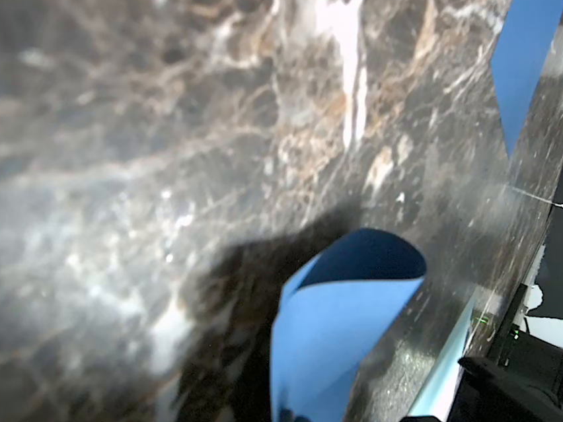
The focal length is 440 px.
Tell me how far into the scene the surface at (307, 292) sits, measured from the camera. Give it in centimetres. Just the number. 9
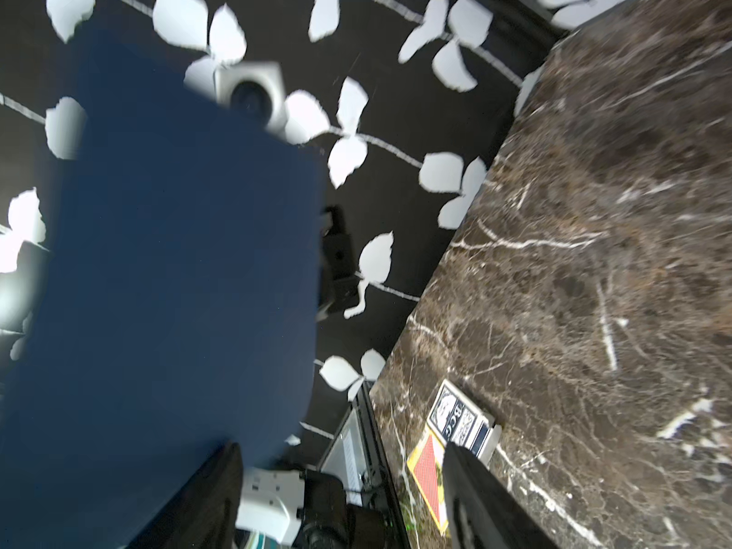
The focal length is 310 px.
Tell me how far into the scene the surface at (383, 504) sits, measured from the camera. Give it in centimetres. Just the number. 48
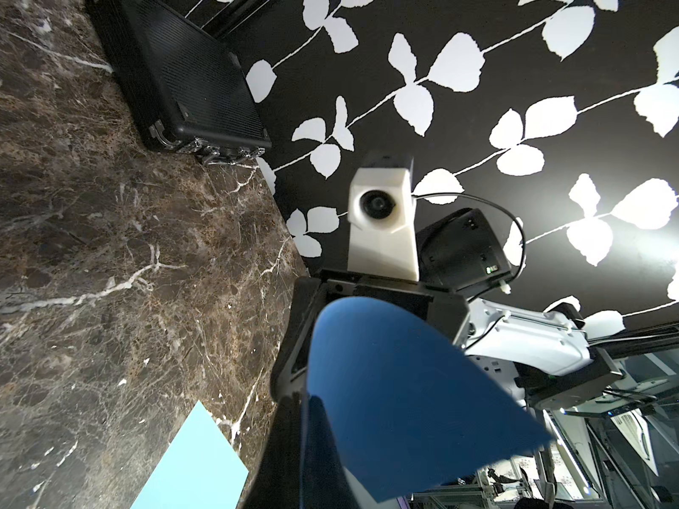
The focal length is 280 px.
Tell me how far into the scene the surface at (260, 286) sits, measured from the camera. Give it in centimetres. Just the number. 51
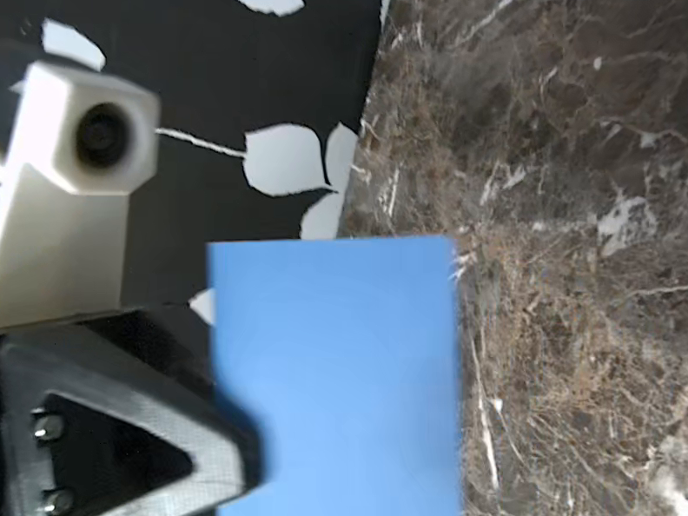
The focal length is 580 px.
Tell me how far into the scene the surface at (490, 494) sits, measured from the camera. Give it in centimetres. Just the number. 30
